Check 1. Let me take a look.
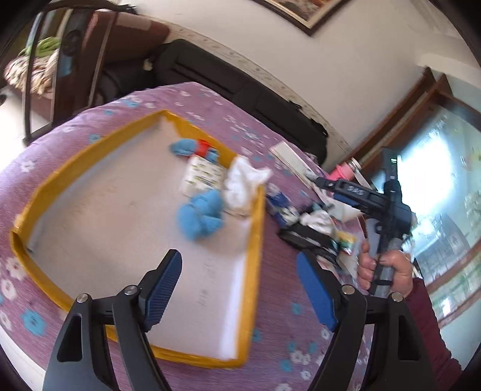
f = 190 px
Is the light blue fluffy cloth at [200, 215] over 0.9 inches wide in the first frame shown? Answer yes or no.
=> yes
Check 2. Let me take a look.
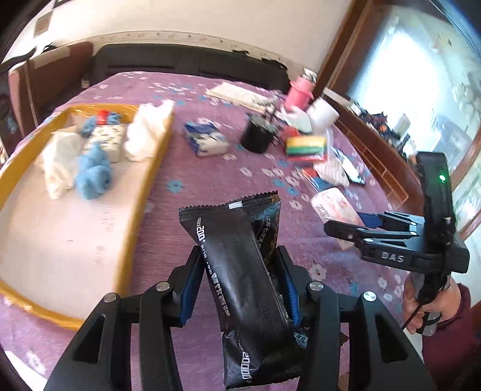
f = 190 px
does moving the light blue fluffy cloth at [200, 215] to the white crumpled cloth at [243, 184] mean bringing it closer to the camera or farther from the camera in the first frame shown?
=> farther
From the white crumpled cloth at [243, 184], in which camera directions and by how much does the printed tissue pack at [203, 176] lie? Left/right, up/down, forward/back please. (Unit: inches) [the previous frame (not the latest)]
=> 2.3 inches to the left; 0.3 inches up; 1.4 inches back
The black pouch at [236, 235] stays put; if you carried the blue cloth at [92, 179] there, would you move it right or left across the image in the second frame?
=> right
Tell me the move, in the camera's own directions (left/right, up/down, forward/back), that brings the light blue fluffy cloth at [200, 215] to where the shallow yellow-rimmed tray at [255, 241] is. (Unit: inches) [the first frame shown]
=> 2.5 inches to the right; 1.3 inches down; 1.0 inches forward
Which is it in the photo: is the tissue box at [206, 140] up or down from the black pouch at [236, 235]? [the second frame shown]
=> up
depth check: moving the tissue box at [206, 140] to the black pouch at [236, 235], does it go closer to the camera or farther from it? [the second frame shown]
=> closer
